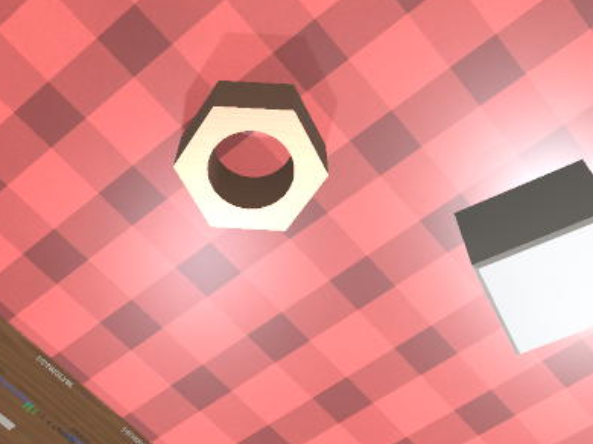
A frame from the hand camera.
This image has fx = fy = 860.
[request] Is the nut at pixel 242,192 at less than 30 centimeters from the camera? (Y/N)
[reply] Y.
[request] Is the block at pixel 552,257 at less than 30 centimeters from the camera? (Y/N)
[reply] Y.
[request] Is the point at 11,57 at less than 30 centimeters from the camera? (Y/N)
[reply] Y.
